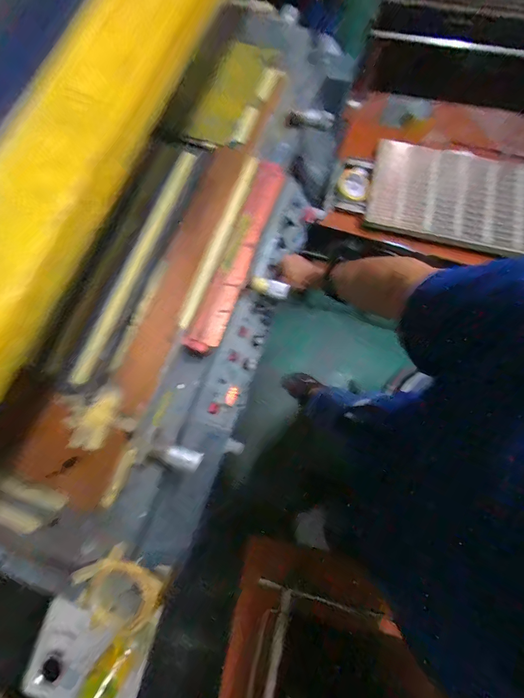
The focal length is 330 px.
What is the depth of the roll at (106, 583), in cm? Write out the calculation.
Edges: (97, 560), (144, 626)
Actual size: about 12.7 cm
Size in the image = sqrt((144 - 97)^2 + (626 - 560)^2) = 81 px
Depth = focal length * actual size / size in the image = 330 * 12.7 / 81 = 51.7 cm
